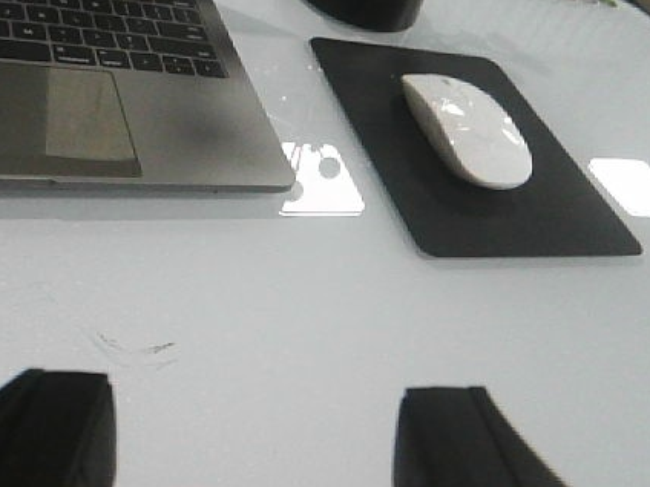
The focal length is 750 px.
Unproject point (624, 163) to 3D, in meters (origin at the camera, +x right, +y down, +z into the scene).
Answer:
(0.214, -0.058, 0.564)

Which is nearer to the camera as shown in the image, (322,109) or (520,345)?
(520,345)

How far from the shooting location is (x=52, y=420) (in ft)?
0.32

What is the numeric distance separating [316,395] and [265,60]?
256 millimetres

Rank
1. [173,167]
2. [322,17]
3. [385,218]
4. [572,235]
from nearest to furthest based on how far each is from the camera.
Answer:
[173,167], [385,218], [572,235], [322,17]

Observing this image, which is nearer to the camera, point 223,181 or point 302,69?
point 223,181

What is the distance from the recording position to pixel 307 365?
32.7cm

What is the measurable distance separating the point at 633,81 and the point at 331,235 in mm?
407

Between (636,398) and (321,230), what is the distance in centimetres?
17.8

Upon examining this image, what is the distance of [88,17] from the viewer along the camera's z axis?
435 millimetres

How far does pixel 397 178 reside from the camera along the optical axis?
0.45 meters

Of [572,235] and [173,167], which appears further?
[572,235]

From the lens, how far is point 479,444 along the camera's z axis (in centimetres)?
9.9

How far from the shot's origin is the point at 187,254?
1.138ft

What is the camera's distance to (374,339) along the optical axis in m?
0.35

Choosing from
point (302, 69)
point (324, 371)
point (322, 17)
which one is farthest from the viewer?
point (322, 17)

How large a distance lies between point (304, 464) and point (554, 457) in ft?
0.39

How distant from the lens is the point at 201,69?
440mm

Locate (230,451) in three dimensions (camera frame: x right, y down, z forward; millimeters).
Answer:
(-36, 79, 285)

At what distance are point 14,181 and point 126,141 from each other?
6.3cm

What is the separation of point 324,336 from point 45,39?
226mm

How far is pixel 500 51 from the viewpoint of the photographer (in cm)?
62.8

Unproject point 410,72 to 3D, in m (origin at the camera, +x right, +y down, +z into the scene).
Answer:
(0.060, -0.121, 0.545)
